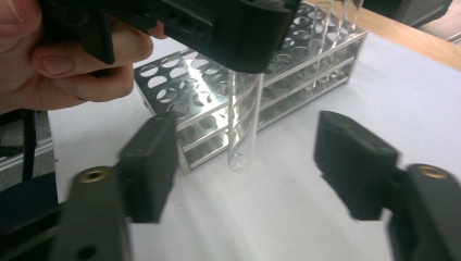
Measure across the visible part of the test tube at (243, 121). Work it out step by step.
Real size ≈ 1.4 cm
Opposite edges: (229, 121), (257, 121)
Size in the image = 257 − 229 = 28 px
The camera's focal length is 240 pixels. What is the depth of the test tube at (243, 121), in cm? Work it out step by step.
Depth = focal length × real size / size in the image = 240 × 1.4 / 28 = 12.0 cm
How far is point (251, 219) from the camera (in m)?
0.21
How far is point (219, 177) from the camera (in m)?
0.24
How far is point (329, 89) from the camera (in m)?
0.30
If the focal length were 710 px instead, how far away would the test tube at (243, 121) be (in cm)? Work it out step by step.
Depth = focal length × real size / size in the image = 710 × 1.4 / 28 = 35.5 cm
